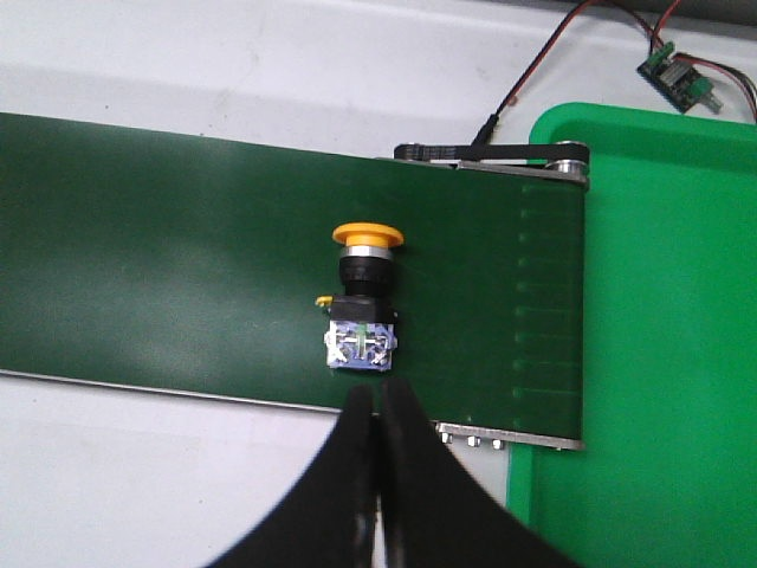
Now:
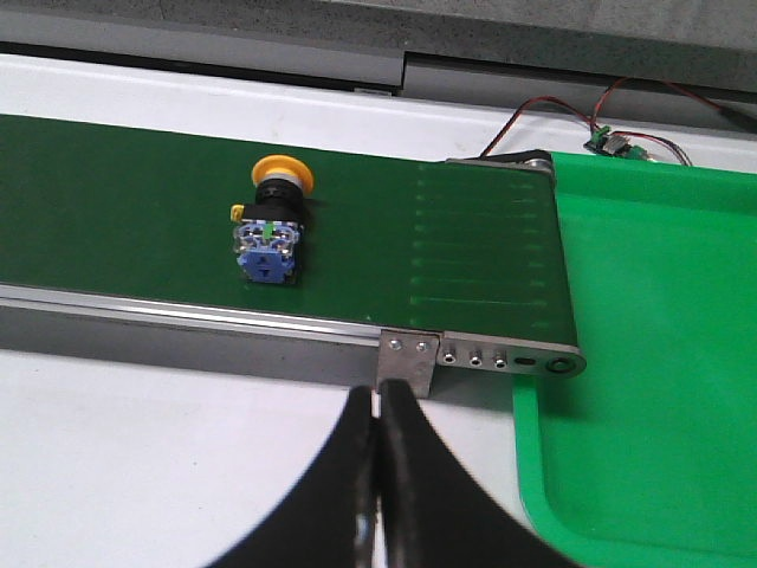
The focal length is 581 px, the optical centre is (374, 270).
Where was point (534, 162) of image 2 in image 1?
[566, 165]
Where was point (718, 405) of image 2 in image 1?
[716, 435]
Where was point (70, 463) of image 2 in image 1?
[85, 503]
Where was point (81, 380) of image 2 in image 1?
[79, 413]
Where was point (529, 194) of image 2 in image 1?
[554, 219]
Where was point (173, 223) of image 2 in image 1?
[144, 276]
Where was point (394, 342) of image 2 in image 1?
hidden
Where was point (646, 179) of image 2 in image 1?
[702, 143]
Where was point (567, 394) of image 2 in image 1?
hidden
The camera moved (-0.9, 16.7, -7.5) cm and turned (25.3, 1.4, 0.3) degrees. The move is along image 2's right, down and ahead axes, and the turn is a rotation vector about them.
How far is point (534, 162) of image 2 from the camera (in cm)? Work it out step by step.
Same point in image 1: (566, 165)
Lens distortion: small
Without the rotation = (566, 165) rotated by (-25.3, -1.4, -0.3) degrees = (554, 425)
Parallax in y = 425 - 162 = 263 px
Pixels from centre = 425 - 270 = 155 px
Depth = (focal length · move down - pixels from centre · move ahead) / parallax = (581 · 16.7 - 155 · (-7.5)) / 263 = (9702.7 - (-1162.5)) / 263 = 10865.2 / 263 = 41.3 cm
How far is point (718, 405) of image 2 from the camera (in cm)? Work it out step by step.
Same point in image 1: (716, 435)
Lens distortion: small
Without the rotation = (716, 435) rotated by (-25.3, -1.4, -0.3) degrees = (789, 769)
Parallax in y = 769 - 405 = 364 px
Pixels from centre = 769 - 270 = 499 px
Depth = (focal length · move down - pixels from centre · move ahead) / parallax = (581 · 16.7 - 499 · (-7.5)) / 364 = (9702.7 - (-3742.5)) / 364 = 13445.2 / 364 = 36.9 cm
